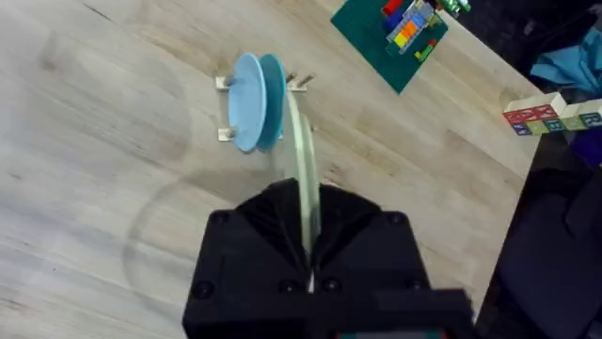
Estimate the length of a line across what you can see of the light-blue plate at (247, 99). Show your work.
Actual span ≈ 11.1 cm
Edges: (247, 54), (247, 152)
Apparent span = 152 - 54 = 98 px
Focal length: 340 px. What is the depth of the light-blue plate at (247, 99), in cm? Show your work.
Distance from the camera = focal length * actual span / apparent span = 340 * 11.1 / 98 = 38.5 cm
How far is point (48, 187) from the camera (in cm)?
39.2
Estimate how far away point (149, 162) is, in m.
0.429
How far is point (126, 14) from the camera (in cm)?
42.3
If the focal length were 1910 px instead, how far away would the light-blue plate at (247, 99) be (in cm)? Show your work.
Distance from the camera = focal length * actual span / apparent span = 1910 * 11.1 / 98 = 216.3 cm
